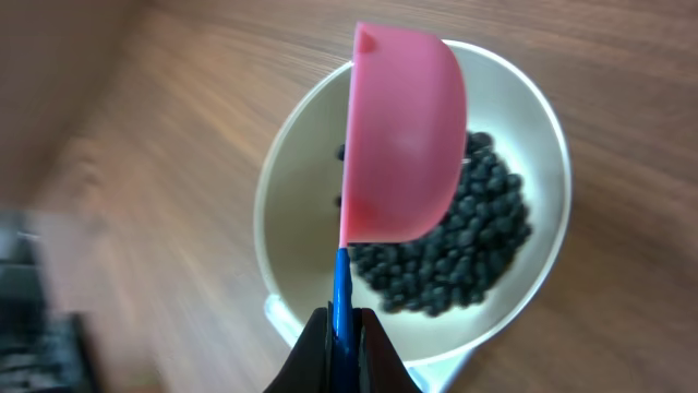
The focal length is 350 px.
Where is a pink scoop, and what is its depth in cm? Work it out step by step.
Location: (406, 124)
Opposite edges: (347, 134), (464, 144)
Apparent size = √((464 - 347)² + (144 - 134)²) = 117 px
Real size ≈ 3.5 cm
Distance from the camera = focal length × real size / apparent size = 350 × 3.5 / 117 = 10.5 cm
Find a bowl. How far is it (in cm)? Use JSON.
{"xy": [509, 110], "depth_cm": 17.8}
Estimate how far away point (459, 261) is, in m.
0.198
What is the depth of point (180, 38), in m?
0.567
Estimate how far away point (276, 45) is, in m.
0.425
